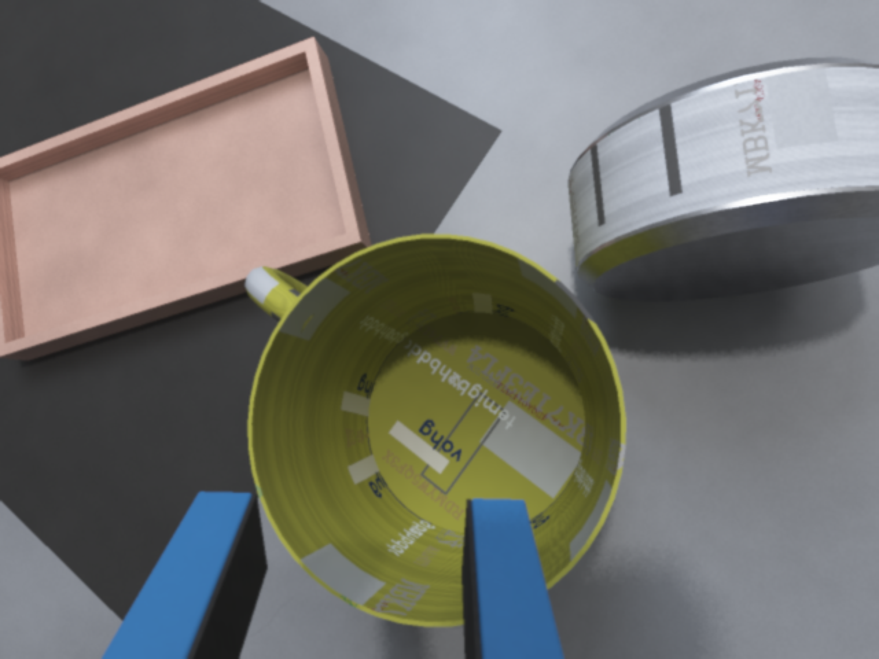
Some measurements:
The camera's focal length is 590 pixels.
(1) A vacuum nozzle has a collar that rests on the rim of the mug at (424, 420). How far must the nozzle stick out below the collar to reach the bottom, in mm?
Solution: 71 mm.
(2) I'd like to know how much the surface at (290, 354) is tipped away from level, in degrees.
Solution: 89°.
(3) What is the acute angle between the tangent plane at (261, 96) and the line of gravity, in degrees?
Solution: 90°.
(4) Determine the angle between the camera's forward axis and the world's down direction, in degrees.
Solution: 15°.
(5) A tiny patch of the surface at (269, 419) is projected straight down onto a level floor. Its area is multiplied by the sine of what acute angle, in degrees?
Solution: 0°.
